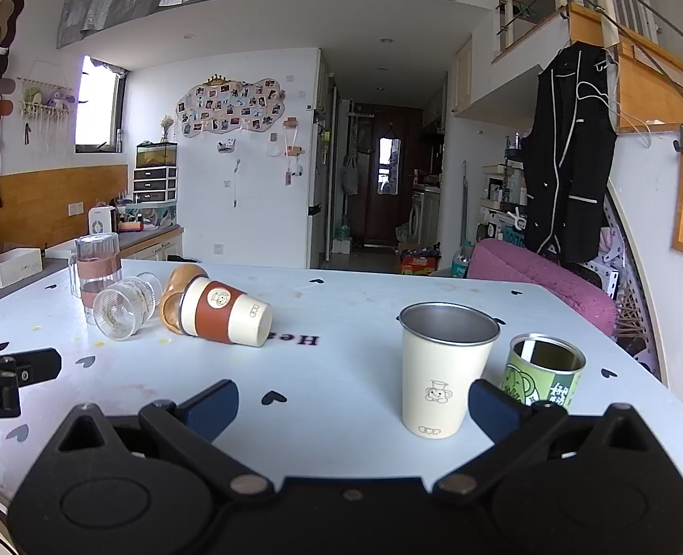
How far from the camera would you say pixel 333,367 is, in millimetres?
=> 399
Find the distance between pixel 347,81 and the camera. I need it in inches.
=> 127.0
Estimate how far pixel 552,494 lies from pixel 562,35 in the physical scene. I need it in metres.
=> 1.281
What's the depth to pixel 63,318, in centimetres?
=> 45.8
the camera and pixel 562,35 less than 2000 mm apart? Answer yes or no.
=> yes
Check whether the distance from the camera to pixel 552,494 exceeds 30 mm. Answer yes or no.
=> yes
